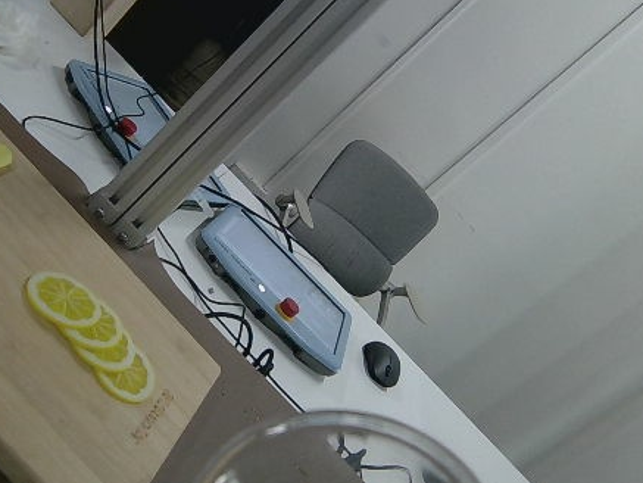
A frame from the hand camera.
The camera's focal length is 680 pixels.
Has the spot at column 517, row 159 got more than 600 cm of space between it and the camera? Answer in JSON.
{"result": false}

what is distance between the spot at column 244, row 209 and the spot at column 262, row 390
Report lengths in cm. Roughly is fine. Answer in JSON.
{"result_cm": 54}

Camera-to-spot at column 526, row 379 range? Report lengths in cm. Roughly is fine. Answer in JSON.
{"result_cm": 276}

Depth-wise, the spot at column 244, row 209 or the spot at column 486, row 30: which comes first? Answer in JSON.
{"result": "spot at column 244, row 209"}

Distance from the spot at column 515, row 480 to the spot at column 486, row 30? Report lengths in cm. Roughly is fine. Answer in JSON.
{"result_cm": 154}

